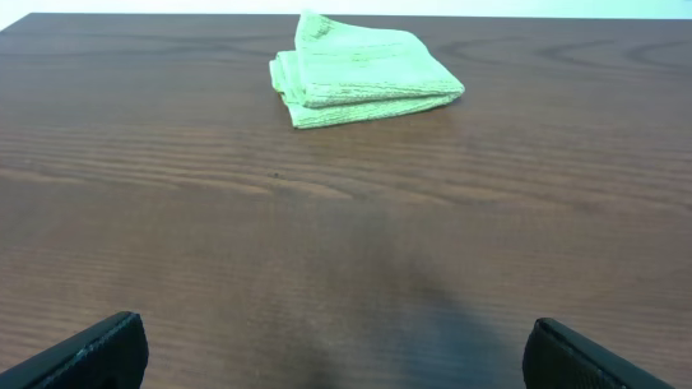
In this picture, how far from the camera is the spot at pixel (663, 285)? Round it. Its depth is about 10 inches.
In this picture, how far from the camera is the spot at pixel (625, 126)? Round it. Its depth is about 15 inches.
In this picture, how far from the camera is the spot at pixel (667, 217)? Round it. Its depth is about 12 inches.
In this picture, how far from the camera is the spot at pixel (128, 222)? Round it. Its depth is about 12 inches.
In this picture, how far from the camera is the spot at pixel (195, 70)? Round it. Its depth is about 18 inches.
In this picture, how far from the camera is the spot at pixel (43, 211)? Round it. Its depth is about 12 inches.
